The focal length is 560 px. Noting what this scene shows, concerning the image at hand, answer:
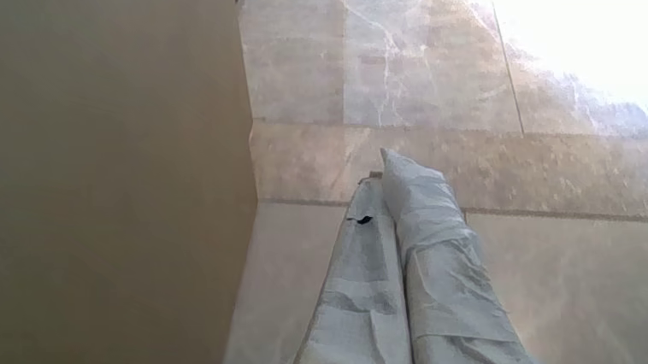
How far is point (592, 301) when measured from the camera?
91.7 cm

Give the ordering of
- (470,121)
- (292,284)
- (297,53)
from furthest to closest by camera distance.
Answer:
(297,53)
(470,121)
(292,284)

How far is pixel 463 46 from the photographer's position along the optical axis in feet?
4.954

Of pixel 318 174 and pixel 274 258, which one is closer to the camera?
pixel 274 258

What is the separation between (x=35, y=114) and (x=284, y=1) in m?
1.436

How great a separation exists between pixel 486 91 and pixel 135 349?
3.555 ft

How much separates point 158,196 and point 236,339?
0.386 m

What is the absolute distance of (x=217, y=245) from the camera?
2.659 feet

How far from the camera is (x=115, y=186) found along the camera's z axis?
1.582 feet

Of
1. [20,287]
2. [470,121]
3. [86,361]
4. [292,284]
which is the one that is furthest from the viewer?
[470,121]

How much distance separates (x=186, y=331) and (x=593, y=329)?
2.120 feet

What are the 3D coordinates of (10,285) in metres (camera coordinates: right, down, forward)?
(-0.191, 0.064, 0.340)

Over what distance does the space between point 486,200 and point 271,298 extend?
1.542 feet

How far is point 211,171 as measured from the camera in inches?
30.58

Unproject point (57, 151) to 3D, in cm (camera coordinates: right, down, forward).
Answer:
(-18.4, -2.0, 39.2)

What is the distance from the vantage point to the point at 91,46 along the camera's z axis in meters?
0.438

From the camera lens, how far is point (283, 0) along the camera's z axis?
5.645 feet

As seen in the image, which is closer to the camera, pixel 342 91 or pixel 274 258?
pixel 274 258

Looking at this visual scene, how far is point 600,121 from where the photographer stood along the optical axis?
1267 millimetres

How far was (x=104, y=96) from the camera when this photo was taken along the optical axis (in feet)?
1.522

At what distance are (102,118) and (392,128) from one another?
0.874 m

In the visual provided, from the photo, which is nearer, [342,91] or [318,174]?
[318,174]

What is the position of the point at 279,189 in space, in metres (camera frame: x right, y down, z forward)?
(-0.090, 0.016, 1.131)
